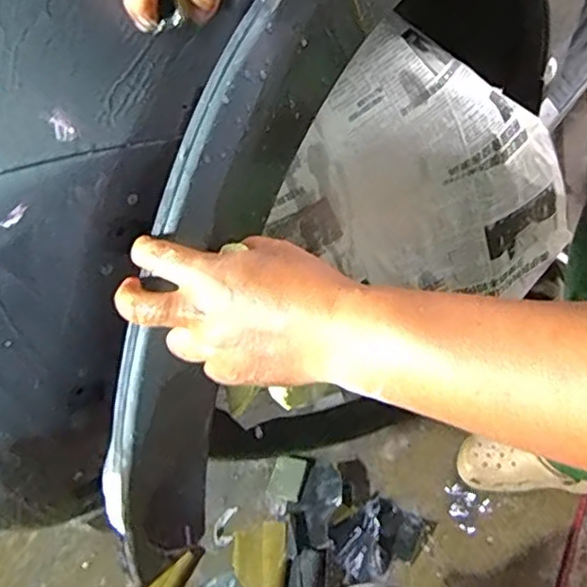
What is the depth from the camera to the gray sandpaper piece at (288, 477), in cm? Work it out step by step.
Edges: (295, 457), (280, 501)
True span across the view ≈ 8.8 cm
Apparent span = √((295 − 280)² + (501 − 457)²) = 46 px
Focal length ≈ 590 px
Depth = focal length × true span ÷ apparent span = 590 × 8.8 ÷ 46 = 112.9 cm
